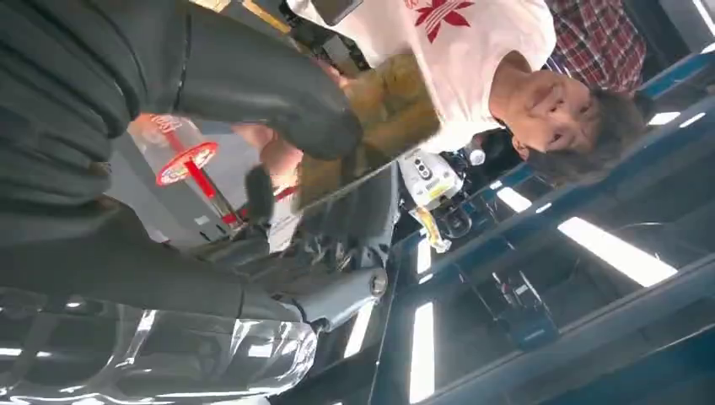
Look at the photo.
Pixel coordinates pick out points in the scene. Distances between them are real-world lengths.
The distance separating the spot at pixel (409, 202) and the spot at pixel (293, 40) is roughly 5 ft.
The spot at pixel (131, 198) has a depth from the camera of 4 ft.
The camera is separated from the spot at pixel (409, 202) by 7 ft.
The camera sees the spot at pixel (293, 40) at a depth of 8 ft.
